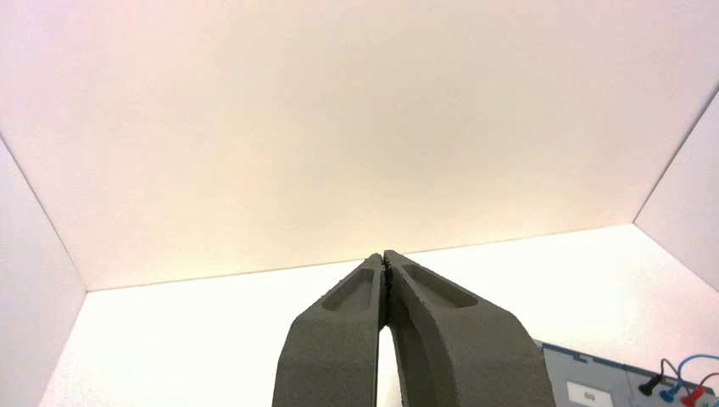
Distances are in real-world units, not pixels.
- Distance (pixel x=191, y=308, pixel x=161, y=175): 22.4 centimeters
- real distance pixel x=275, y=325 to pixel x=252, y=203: 19.6 centimeters
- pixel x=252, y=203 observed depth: 58.7 centimeters
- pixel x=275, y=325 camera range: 58.1 centimeters
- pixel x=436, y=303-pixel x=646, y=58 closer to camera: Pixel x=436, y=303
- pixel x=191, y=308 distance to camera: 59.7 centimeters
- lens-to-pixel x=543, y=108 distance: 59.9 centimeters
